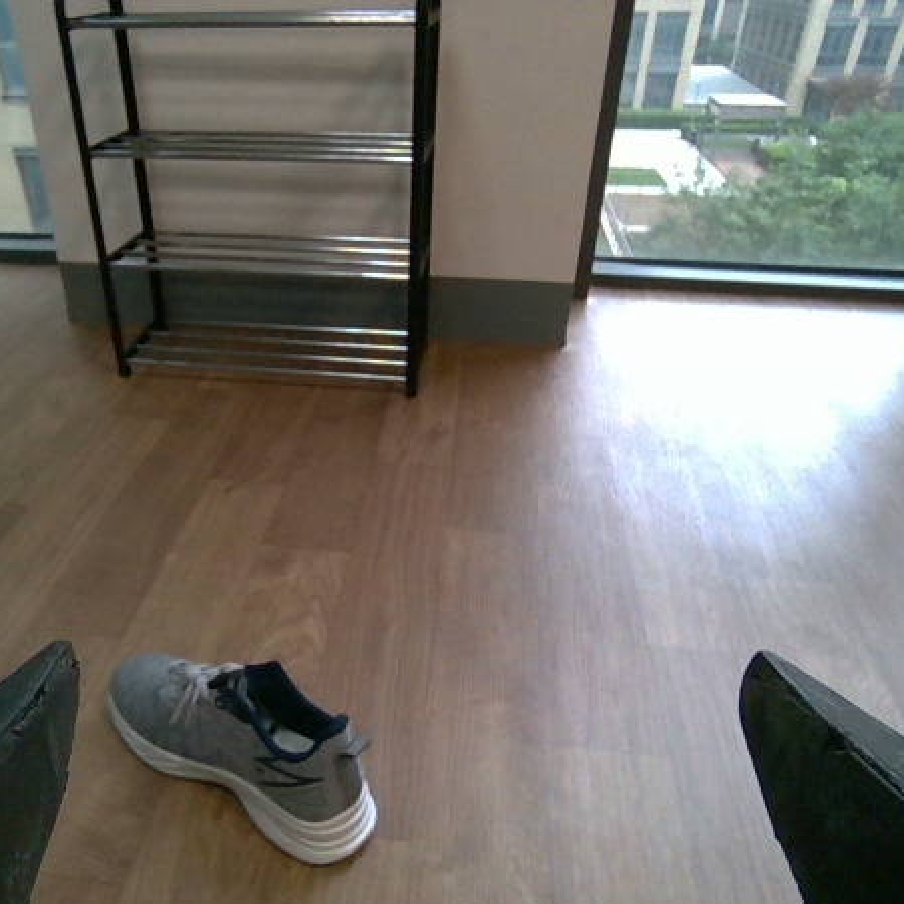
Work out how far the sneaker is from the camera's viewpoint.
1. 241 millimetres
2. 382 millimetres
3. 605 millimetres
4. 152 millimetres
3. 605 millimetres
